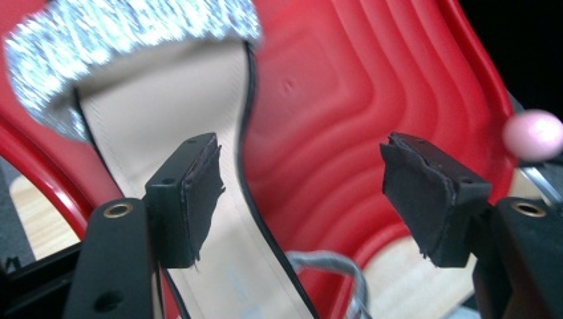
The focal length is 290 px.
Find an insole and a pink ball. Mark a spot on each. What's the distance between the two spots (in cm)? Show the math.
Insole: at (195, 89), depth ≈ 14.3 cm
Pink ball: at (533, 132), depth ≈ 17.9 cm
Difference in the image plane ≈ 20.1 cm
Depth difference = 17.9 − 14.3 = 3.6 cm
Straight-line distance = √(difference in the image plane² + depth difference²) = √(20.1² + 3.6²) = 20.4 cm
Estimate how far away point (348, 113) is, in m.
0.177
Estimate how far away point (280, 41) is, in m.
0.163
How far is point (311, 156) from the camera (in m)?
0.171
